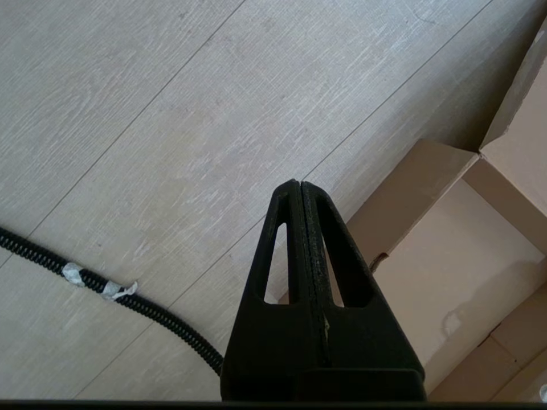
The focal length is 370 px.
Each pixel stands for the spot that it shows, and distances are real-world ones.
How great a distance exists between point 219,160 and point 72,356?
38.9 centimetres

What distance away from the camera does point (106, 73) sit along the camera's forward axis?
0.424m

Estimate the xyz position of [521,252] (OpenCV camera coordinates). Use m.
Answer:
(0.368, 0.071, 0.547)

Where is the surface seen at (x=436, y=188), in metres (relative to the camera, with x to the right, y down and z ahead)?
(0.173, -0.017, 0.393)

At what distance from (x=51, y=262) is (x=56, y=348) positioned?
161 millimetres

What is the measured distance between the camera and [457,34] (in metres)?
0.436

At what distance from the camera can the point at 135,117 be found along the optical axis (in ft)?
1.458

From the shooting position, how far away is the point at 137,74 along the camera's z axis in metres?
0.427

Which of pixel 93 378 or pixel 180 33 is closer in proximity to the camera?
pixel 180 33

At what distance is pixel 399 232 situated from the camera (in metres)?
0.407

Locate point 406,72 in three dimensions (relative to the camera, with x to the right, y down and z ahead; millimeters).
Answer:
(160, -159, 447)

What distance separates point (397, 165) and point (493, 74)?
157 mm

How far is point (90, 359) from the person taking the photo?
1.847ft

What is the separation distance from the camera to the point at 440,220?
0.517m

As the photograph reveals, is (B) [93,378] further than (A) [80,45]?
Yes

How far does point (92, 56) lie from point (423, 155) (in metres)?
0.404

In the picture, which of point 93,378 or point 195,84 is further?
point 93,378

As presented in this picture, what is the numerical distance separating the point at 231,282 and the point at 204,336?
103mm

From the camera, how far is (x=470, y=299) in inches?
22.41

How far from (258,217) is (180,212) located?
4.14 inches

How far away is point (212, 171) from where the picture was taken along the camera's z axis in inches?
18.66
